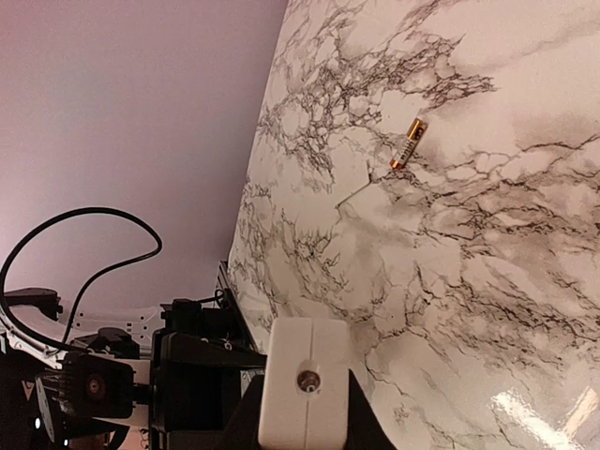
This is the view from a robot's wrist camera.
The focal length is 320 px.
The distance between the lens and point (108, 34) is 551 millimeters.
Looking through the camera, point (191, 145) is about 693 millimeters away.
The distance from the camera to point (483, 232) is 171 millimeters.
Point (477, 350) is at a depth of 160 millimeters.
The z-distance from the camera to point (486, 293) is 162 millimeters.
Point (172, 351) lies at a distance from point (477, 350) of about 190 millimeters.
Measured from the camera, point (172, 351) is 188 millimeters away.
